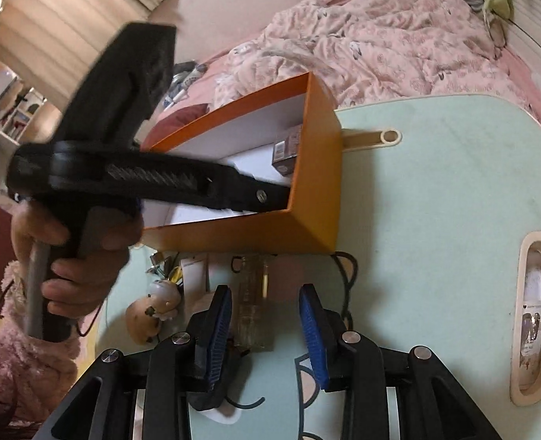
Of the small plush toy at pixel [147, 315] and the mint table at pixel [442, 217], the one with the larger depth is the small plush toy.
Seen from the camera, the box at pixel [316, 197] lies at a depth of 14 cm.
In camera coordinates, the white figurine at pixel [165, 292] has a depth of 21 cm.
Relative to the camera, point [327, 176] sits at a depth of 16 cm.
The estimated distance from the box at pixel [316, 197] to the white figurine at pixel [165, 292] is 16 cm.
